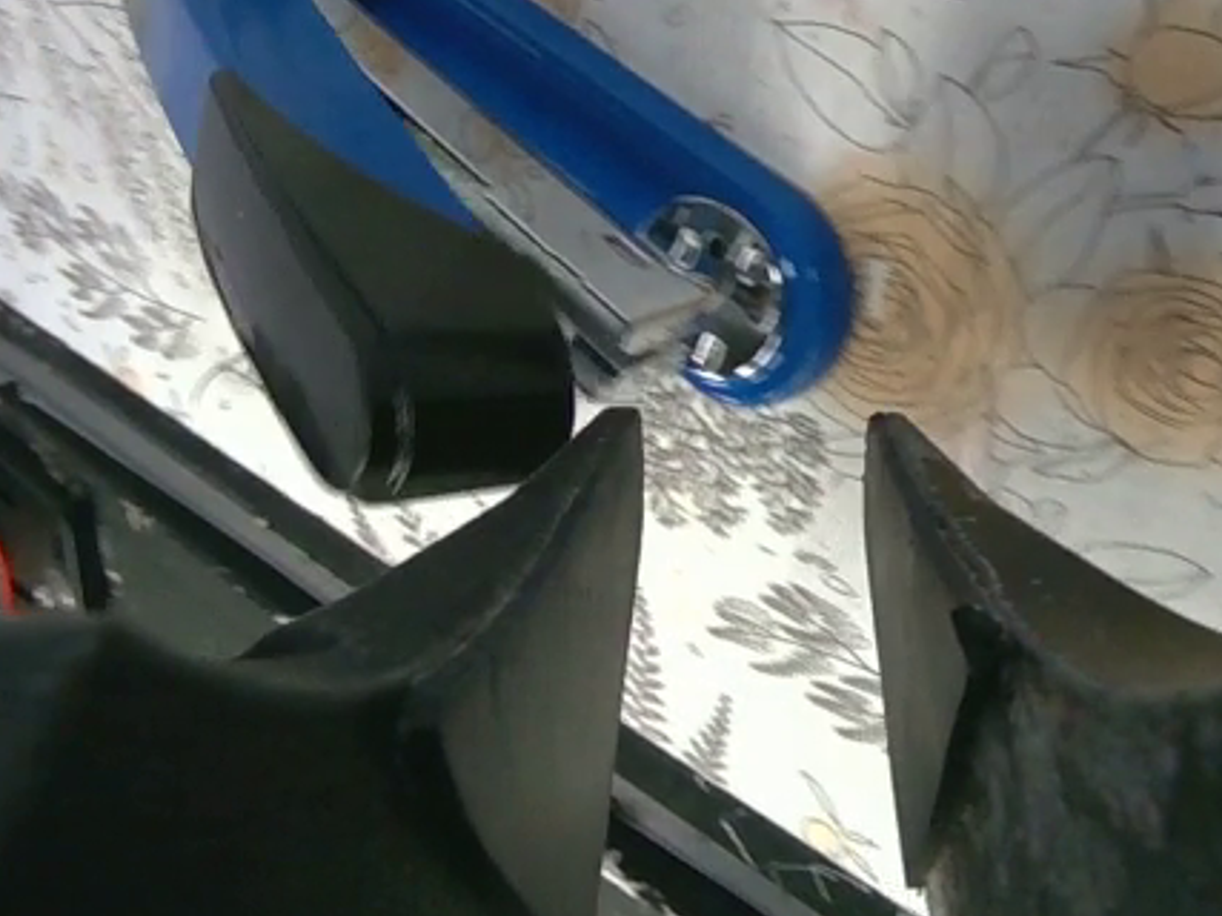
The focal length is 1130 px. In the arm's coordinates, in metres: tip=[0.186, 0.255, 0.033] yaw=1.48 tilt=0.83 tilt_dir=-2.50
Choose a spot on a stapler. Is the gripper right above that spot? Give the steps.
Stapler: pixel (419, 324)
Going straight down, the gripper lands at: (862, 380)
Gap right in the picture ≈ -0.014 m
Gap up in the picture ≈ 0.024 m
Picture right, in the arm's axes = (cos(yaw), sin(yaw)) = (cos(1.48), sin(1.48)) = (0.091, 0.996)
Picture up, in the arm's axes = (-sin(yaw), cos(yaw)) = (-0.996, 0.091)
Move = gap right · picture right + gap up · picture up = -0.014 · (0.091, 0.996) + 0.024 · (-0.996, 0.091) = (-0.025, -0.012) m
Goal = tip + move = (0.186, 0.255) + (-0.025, -0.012) = (0.161, 0.243) m
Length of the move = √((-0.025)² + (-0.012)²) = 0.028 m
Lined up (within 0.02 m)? 0.028 ≥ 0.02, so no
